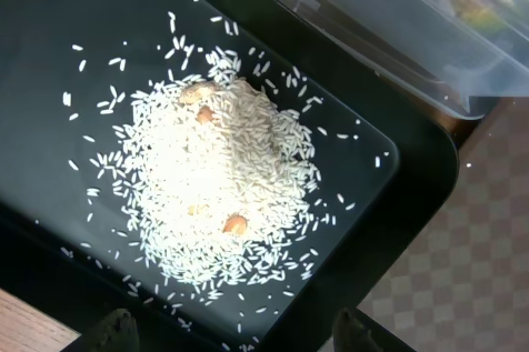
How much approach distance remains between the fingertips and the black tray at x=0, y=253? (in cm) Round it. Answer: around 9 cm
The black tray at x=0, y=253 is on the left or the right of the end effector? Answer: left
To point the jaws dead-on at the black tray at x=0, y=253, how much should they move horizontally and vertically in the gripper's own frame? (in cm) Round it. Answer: 13 cm to the left / 4 cm down
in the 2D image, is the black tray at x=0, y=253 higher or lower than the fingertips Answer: higher
